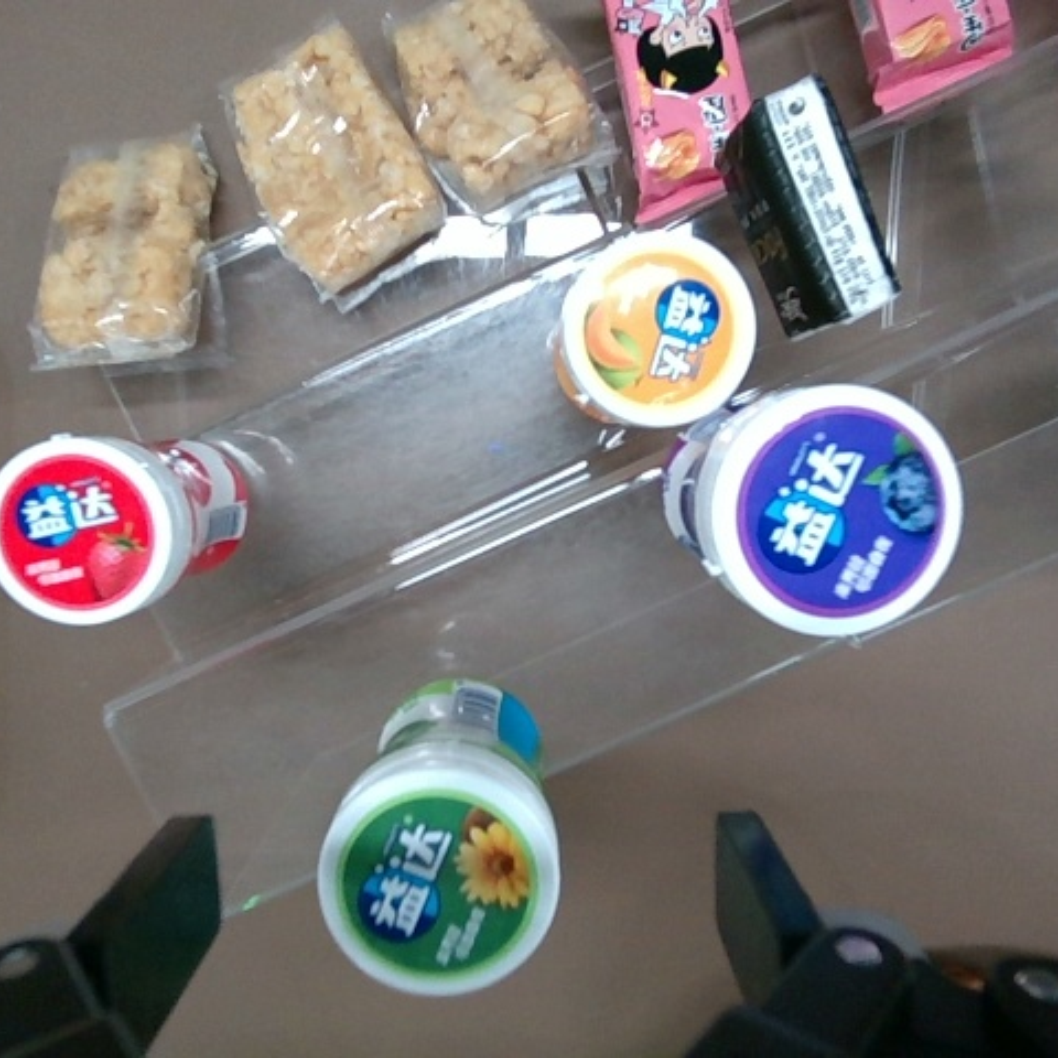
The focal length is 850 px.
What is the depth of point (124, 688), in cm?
41.8
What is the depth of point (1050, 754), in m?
0.426
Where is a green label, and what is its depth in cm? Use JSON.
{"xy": [441, 867], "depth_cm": 18.9}
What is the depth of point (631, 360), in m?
0.238
